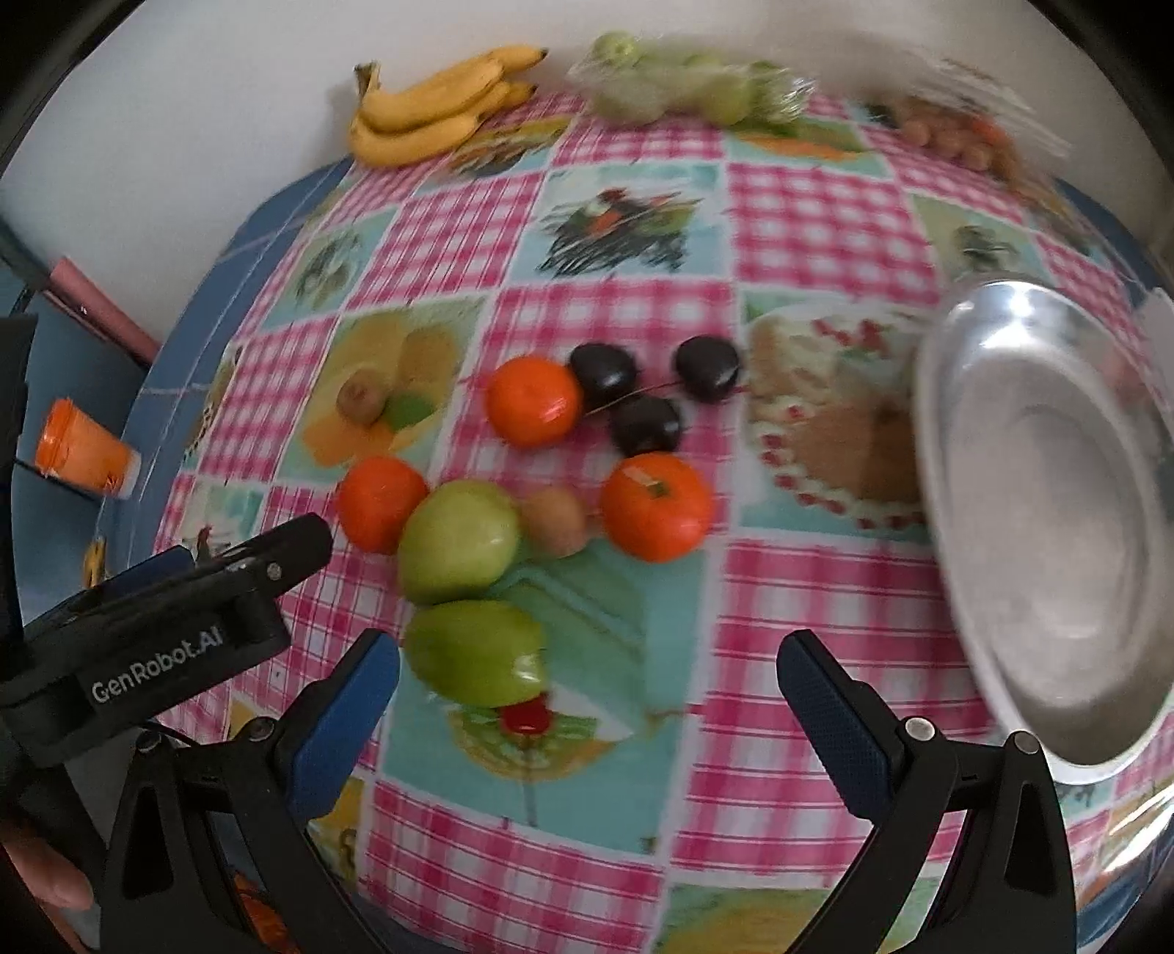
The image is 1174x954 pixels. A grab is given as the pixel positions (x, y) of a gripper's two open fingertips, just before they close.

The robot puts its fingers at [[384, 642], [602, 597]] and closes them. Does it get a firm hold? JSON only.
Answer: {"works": true}

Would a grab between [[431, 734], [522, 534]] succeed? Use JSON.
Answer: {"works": false, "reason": "finger_hits_object"}

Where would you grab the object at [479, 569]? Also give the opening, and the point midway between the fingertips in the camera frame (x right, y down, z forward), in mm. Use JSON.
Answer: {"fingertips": [[451, 707], [525, 481]], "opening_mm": 89, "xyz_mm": [-35, 33, 157]}

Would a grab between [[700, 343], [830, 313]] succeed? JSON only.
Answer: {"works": false, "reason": "finger_hits_object"}

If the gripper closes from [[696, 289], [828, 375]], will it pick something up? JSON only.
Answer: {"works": false, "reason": "misses"}

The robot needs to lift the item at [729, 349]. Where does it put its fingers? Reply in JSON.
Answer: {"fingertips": [[646, 375], [768, 381]]}

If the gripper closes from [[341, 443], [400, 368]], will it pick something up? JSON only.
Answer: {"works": true}

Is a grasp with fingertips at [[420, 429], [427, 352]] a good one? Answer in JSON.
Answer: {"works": false, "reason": "misses"}

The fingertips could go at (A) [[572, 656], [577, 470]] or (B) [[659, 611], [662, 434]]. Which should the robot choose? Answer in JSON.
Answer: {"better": "B", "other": "slips"}

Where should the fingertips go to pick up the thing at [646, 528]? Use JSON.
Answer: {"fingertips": [[650, 618], [668, 429]]}

